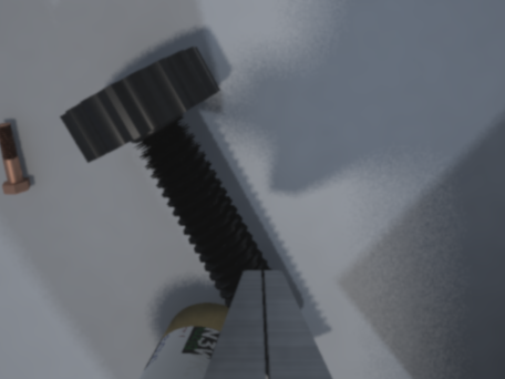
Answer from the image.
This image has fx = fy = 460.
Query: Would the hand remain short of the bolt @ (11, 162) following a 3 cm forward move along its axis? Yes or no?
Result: yes
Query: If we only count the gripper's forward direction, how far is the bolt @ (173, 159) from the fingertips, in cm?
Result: 2.4 cm
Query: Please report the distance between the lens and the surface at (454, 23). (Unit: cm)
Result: 14.8 cm
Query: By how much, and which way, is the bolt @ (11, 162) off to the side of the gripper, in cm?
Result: 10.0 cm to the left
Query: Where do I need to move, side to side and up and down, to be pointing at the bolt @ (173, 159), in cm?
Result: 2.8 cm to the left, 2.8 cm up
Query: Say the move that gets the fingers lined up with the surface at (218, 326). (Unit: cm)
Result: 1.6 cm to the left, 4.5 cm down
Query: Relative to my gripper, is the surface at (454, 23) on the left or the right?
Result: right
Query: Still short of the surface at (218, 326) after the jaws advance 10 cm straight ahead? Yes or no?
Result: no
